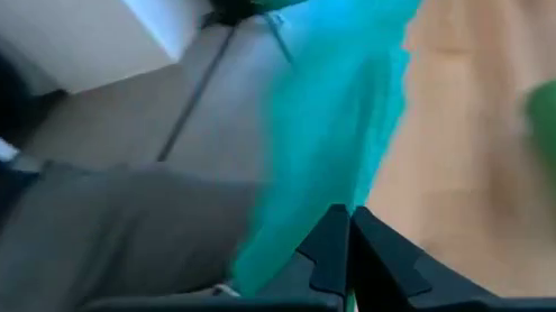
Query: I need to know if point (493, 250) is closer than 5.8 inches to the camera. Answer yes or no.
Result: no
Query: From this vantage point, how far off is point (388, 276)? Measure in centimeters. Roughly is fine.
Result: approximately 6 centimeters
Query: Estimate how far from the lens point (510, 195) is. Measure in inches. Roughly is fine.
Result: approximately 8 inches
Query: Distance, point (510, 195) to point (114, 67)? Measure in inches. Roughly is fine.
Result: approximately 120 inches
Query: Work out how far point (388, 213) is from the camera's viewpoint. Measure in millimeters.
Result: approximately 251 millimeters
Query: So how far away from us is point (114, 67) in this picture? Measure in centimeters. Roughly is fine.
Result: approximately 286 centimeters
